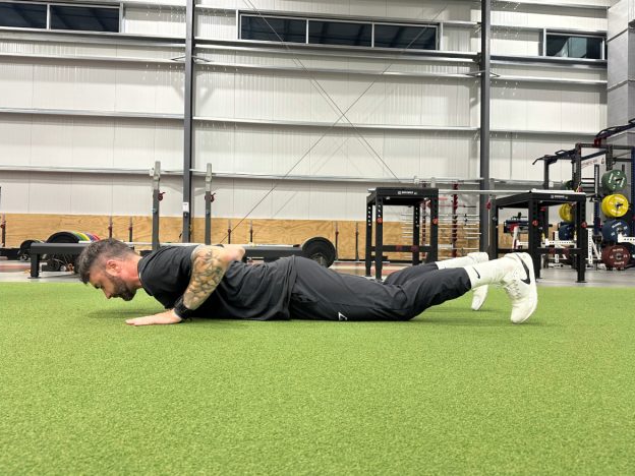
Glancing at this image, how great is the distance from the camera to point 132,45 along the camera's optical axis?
1034 cm

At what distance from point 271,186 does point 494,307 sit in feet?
25.5

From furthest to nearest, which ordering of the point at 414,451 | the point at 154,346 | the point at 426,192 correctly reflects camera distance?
the point at 426,192 → the point at 154,346 → the point at 414,451

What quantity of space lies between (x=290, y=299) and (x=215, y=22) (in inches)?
386

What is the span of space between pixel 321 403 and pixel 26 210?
10850mm

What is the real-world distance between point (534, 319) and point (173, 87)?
954 centimetres

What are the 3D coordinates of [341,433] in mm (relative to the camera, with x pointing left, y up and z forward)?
(-50, -411, 1020)

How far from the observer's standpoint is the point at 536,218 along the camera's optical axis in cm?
599

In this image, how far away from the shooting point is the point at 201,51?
1053 cm

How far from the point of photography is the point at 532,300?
247 centimetres

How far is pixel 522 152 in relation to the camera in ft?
36.7

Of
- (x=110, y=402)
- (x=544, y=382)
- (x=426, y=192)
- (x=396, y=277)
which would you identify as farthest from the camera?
(x=426, y=192)

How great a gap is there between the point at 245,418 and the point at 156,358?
72 centimetres

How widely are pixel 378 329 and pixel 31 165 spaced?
10.2m

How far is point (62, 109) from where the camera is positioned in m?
10.2

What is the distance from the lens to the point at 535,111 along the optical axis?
36.7 feet

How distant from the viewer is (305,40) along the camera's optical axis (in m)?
10.9

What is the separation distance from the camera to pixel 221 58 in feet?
34.6

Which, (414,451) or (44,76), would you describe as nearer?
(414,451)

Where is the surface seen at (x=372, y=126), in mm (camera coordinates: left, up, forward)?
(-1228, 2465, 10750)

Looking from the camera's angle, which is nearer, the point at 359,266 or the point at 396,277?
the point at 396,277

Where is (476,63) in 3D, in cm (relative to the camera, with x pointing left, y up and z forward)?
(-362, 396, 1103)
